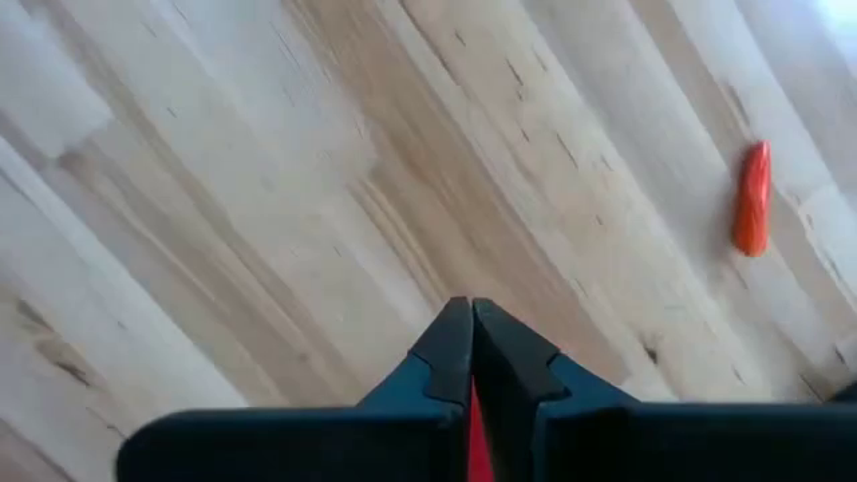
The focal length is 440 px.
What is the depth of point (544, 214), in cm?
21.7
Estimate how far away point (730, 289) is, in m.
0.23
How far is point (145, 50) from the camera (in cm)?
18.9
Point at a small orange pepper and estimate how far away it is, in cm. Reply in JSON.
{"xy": [754, 189], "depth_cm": 21.8}
